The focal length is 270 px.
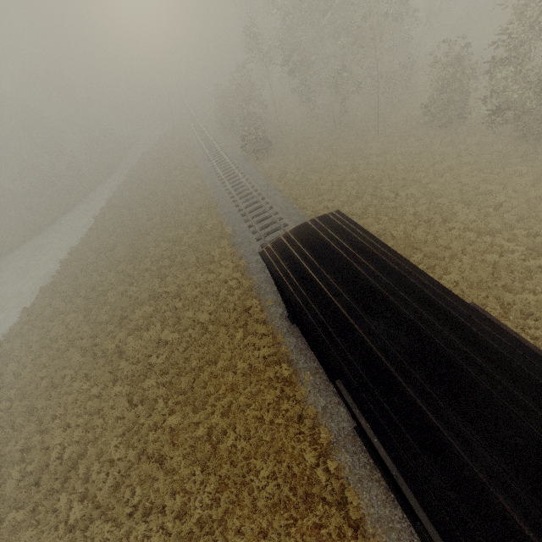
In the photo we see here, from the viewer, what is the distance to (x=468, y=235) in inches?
538

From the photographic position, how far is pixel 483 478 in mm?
4121

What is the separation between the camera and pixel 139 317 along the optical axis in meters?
17.8

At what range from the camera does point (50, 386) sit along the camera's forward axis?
15992 millimetres

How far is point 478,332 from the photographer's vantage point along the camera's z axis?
5.66 meters

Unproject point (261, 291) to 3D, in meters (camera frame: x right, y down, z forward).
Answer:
(-0.56, 1.20, 15.68)

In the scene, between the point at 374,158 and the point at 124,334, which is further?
the point at 374,158

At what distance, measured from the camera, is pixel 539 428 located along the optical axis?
14.1 ft

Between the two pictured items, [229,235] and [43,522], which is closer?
[43,522]

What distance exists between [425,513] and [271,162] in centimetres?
2875

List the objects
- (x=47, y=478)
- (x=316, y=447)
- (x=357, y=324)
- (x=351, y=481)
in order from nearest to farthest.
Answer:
(x=357, y=324) < (x=351, y=481) < (x=316, y=447) < (x=47, y=478)

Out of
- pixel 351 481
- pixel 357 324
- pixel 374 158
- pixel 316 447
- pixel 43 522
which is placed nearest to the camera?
pixel 357 324

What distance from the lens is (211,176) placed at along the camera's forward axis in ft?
100

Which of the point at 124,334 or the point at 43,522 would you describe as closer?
the point at 43,522

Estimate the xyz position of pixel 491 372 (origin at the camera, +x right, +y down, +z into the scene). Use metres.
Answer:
(4.09, 1.88, 5.03)

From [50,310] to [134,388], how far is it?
13.1 meters

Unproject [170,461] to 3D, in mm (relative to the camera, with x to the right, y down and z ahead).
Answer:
(-4131, 7827, 11156)

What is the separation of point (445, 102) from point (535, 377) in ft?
75.5
